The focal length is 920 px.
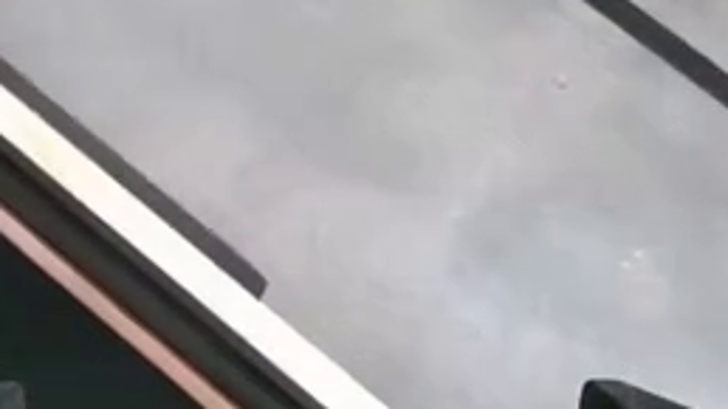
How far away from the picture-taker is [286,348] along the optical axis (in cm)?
38.9

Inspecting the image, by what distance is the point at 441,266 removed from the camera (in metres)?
1.471

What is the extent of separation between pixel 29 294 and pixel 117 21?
3.887 feet

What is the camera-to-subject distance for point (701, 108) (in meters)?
1.798

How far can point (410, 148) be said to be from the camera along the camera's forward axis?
1552 millimetres

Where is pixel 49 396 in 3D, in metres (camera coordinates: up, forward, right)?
(-0.079, 0.360, -0.130)

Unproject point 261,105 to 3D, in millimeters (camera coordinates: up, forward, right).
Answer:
(160, 1496, -172)

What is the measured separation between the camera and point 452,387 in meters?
1.384

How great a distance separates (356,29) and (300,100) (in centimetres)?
19.0

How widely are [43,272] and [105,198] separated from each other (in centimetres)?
4.2

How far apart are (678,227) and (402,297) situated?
0.540 m

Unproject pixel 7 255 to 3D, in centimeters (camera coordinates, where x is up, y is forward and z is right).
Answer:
(-2.2, 37.9, -15.5)

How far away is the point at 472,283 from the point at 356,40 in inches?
18.47

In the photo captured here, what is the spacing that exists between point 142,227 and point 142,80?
1.105 meters

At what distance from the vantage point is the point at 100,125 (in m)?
1.387

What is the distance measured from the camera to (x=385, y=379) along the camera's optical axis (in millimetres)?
1356

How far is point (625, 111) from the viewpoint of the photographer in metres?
1.735

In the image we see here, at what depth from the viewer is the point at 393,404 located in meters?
1.340
